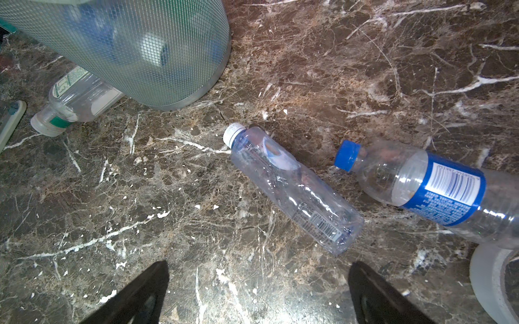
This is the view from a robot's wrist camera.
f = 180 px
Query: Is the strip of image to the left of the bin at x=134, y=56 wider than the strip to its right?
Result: No
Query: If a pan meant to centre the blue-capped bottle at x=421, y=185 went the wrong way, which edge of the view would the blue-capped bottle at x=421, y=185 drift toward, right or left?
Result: Right
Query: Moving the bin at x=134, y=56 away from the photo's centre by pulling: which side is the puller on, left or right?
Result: Left
